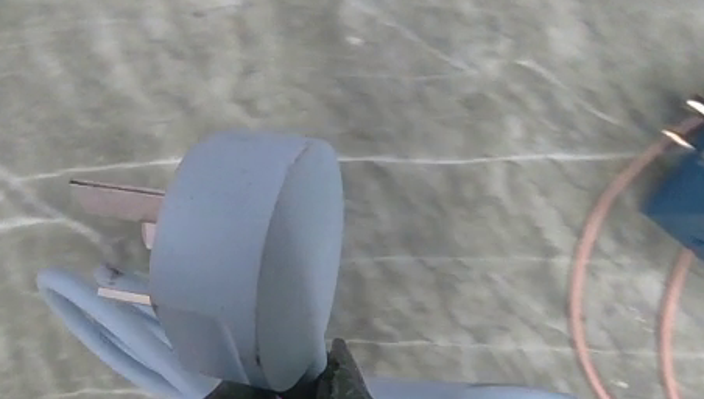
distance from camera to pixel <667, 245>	10.3 inches.
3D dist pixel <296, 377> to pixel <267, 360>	0.5 inches.
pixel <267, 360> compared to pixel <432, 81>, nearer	Pixel <267, 360>.
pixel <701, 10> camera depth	10.6 inches.
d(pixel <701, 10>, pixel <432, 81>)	4.2 inches.
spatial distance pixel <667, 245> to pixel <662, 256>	0.2 inches.
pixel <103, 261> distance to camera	11.4 inches.
